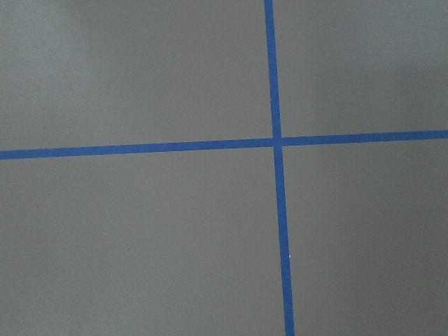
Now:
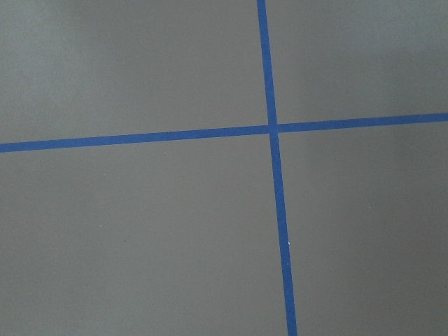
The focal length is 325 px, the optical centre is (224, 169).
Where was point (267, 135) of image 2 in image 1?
[271, 148]
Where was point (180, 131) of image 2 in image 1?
[185, 142]
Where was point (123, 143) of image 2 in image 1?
[129, 152]
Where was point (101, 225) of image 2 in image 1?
[105, 233]
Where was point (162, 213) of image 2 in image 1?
[165, 222]
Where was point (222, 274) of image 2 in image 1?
[223, 285]
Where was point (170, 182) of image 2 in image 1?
[174, 192]
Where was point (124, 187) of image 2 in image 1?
[129, 197]
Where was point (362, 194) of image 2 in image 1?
[365, 210]
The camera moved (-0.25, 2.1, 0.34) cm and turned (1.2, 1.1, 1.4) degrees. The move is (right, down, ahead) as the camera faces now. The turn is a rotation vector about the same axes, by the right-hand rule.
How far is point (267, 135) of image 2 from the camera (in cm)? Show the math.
Match in image 1: (271, 148)
Lens distortion: small
Corrected for the turn = (271, 148) rotated by (-1.2, -1.1, -1.4) degrees = (264, 154)
Shift in y = 154 - 135 = 19 px
Pixels from centre = 154 - 169 = -15 px
Depth = (focal length * move down - pixels from centre * move ahead) / shift = (325 * 2.1 - (-15) * 0.34) / 19 = (682.5 - (-5.1)) / 19 = 687.6 / 19 = 36.2 cm
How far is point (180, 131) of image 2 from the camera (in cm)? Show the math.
Match in image 1: (185, 142)
Lens distortion: small
Corrected for the turn = (185, 142) rotated by (-1.2, -1.1, -1.4) degrees = (178, 150)
Shift in y = 150 - 131 = 19 px
Pixels from centre = 150 - 169 = -19 px
Depth = (focal length * move down - pixels from centre * move ahead) / shift = (325 * 2.1 - (-19) * 0.34) / 19 = (682.5 - (-6.46)) / 19 = 688.96 / 19 = 36.3 cm
